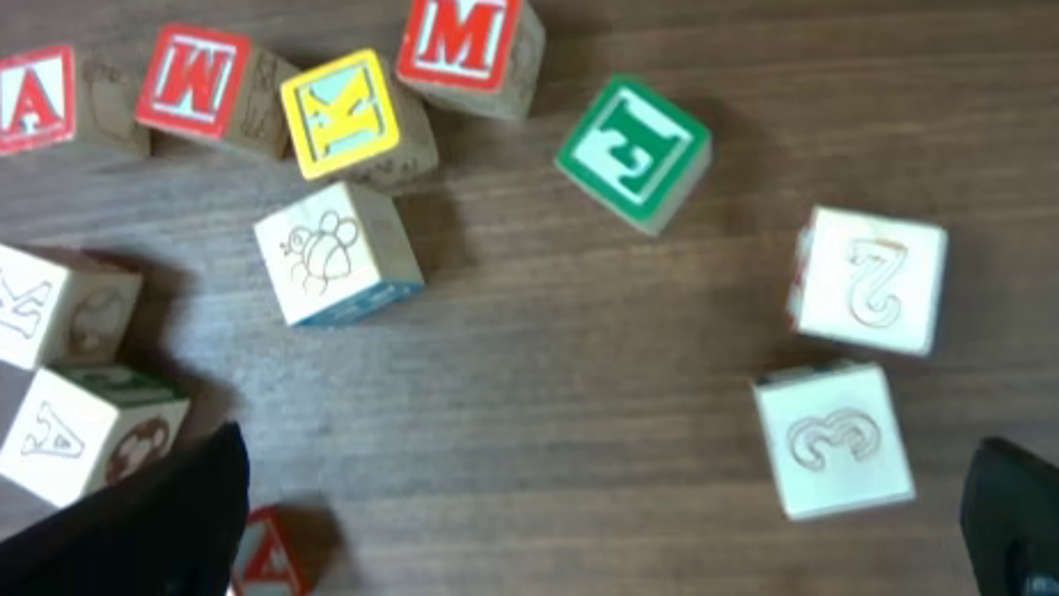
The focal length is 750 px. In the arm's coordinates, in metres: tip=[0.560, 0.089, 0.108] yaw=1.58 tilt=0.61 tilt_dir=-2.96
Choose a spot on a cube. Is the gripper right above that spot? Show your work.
Cube: pixel (30, 99)
Where the gripper would land: (655, 394)
Gap right in the picture: about -0.187 m
Gap up in the picture: about 0.085 m
Picture right, in the arm's axes = (cos(yaw), sin(yaw)) = (cos(1.58), sin(1.58)) = (-0.009, 1.000)
Picture up, in the arm's axes = (-sin(yaw), cos(yaw)) = (-1.000, -0.009)
Move = gap right * picture right + gap up * picture up = -0.187 * (-0.009, 1.000) + 0.085 * (-1.000, -0.009) = (-0.083, -0.188) m
New position = tip + move = (0.560, 0.089) + (-0.083, -0.188) = (0.477, -0.099) m
Distance to move = sqrt((-0.083)^2 + (-0.188)^2) = 0.206 m
Lined up (within 0.02 m)? 0.206 >= 0.02, so no
